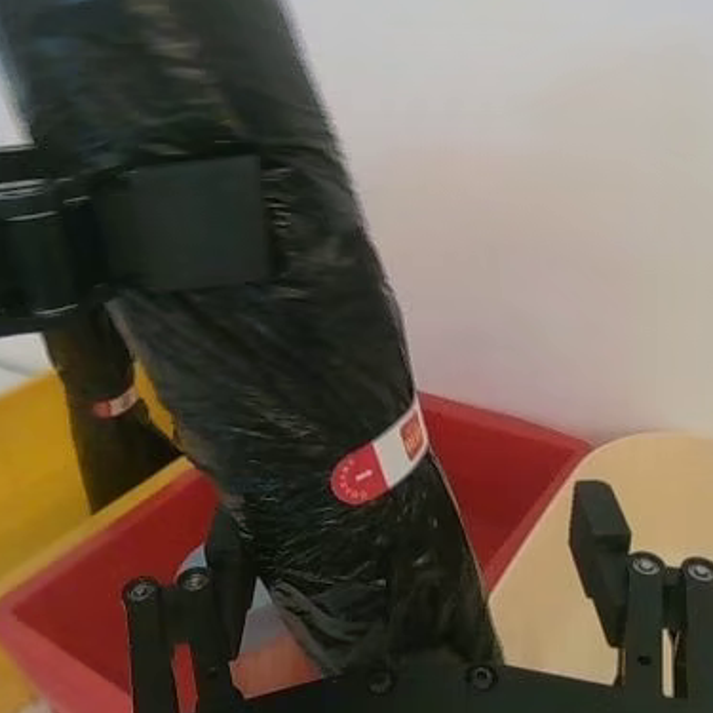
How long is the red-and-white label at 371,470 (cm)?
2.1 cm.
